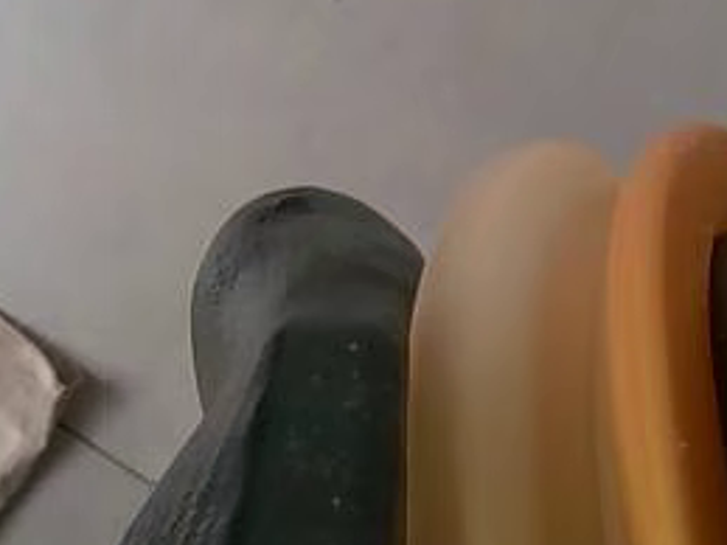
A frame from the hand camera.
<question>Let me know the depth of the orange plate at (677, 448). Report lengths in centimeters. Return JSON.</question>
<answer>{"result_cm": 6.8}</answer>
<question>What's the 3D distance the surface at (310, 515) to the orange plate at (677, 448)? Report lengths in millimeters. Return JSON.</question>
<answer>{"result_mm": 23}</answer>
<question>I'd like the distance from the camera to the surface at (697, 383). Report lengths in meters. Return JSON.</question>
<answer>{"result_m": 0.074}</answer>
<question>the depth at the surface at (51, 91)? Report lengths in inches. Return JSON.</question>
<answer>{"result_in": 25.2}</answer>
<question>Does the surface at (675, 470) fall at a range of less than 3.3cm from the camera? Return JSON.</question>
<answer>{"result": false}</answer>
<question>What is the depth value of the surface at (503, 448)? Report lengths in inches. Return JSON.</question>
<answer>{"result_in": 3.0}</answer>
